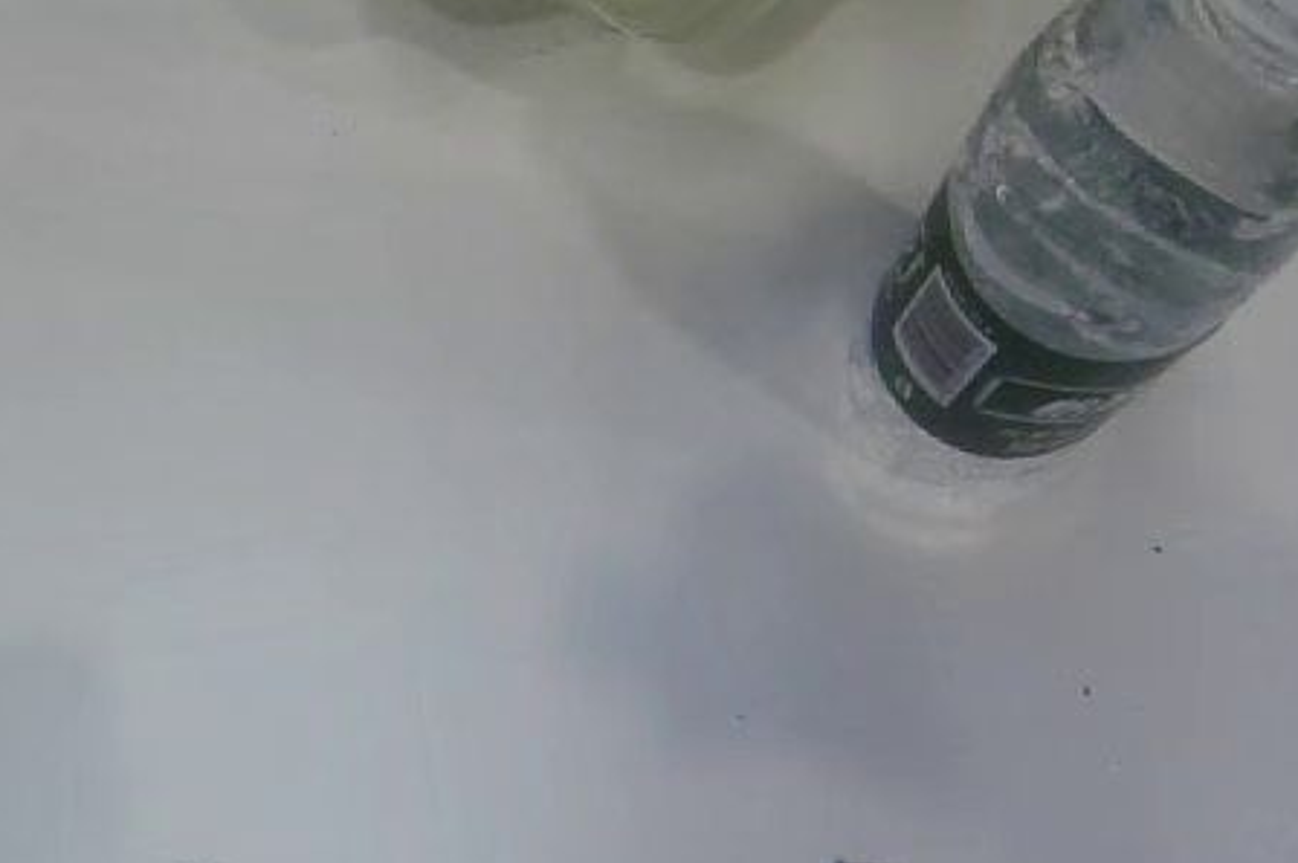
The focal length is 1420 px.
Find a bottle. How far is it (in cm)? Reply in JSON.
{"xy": [1174, 137], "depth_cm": 22.6}
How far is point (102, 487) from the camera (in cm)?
34.4
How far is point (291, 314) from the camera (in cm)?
35.6
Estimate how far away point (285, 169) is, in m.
0.367
